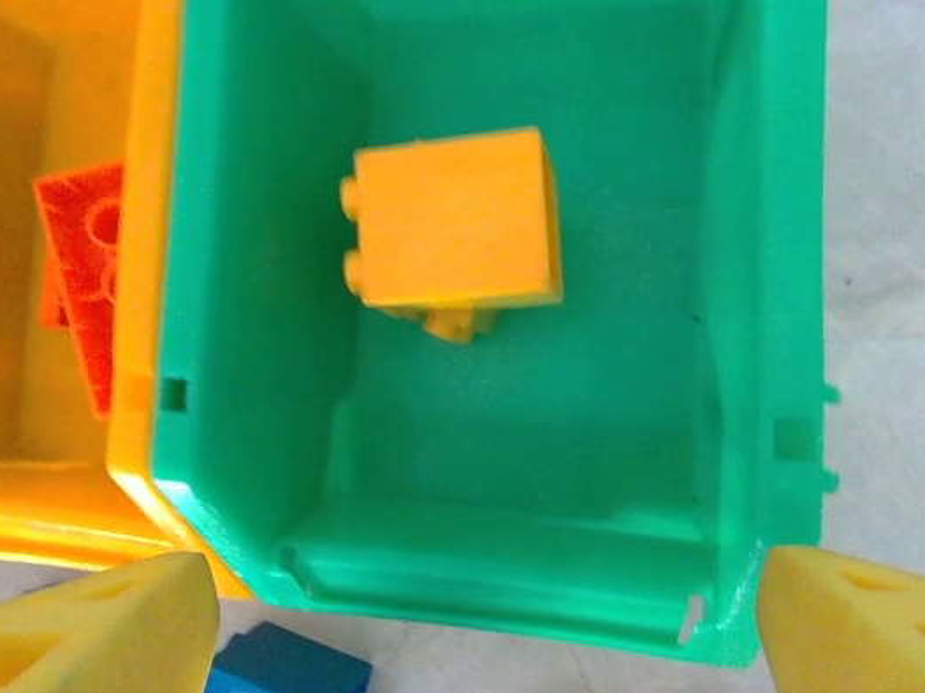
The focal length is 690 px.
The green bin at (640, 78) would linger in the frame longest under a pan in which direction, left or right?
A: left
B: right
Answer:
B: right
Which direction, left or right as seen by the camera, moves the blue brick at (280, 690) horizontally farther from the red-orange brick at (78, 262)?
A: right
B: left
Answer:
A: right
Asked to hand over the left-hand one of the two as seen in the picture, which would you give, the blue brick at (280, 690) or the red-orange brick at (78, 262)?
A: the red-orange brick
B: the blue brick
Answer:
A: the red-orange brick
